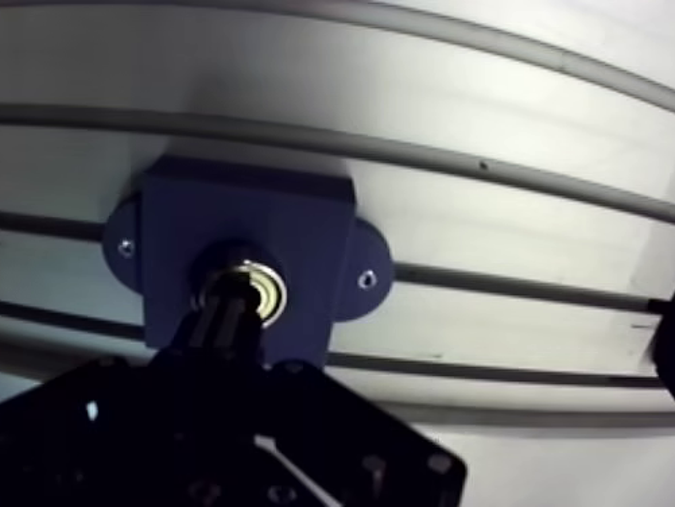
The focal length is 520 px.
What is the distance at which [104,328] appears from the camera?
0.747 ft

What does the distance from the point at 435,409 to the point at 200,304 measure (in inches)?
5.47

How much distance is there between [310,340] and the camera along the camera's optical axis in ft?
0.646

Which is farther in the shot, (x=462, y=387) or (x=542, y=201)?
(x=462, y=387)

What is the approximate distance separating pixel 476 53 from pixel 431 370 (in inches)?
5.83

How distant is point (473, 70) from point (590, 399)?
0.193 metres

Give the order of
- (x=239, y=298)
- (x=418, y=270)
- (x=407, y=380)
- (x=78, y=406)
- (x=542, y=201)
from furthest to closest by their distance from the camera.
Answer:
(x=407, y=380)
(x=418, y=270)
(x=542, y=201)
(x=239, y=298)
(x=78, y=406)

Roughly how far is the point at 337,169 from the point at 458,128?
0.159ft

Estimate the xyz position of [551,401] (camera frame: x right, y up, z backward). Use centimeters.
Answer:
(11.7, -7.9, -25.6)

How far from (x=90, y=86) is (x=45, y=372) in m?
0.146

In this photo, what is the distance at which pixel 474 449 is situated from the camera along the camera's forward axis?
0.254 metres

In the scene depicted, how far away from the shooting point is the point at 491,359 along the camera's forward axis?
238mm

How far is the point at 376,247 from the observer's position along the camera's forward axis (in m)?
0.200

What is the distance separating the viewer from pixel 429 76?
0.178 meters

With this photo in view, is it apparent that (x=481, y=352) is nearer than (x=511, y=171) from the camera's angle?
No

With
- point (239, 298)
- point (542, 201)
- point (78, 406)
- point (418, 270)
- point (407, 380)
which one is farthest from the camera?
point (407, 380)

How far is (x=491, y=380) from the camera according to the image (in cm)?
24.7

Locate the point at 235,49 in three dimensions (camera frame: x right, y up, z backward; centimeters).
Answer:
(-3.6, 7.3, -17.1)

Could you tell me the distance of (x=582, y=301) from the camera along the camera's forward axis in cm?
22.8

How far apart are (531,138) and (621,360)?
13.9 cm

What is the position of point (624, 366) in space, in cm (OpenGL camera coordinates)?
(15.7, -6.0, -24.6)

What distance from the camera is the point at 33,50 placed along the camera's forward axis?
0.540ft

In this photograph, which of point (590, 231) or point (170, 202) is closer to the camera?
point (170, 202)
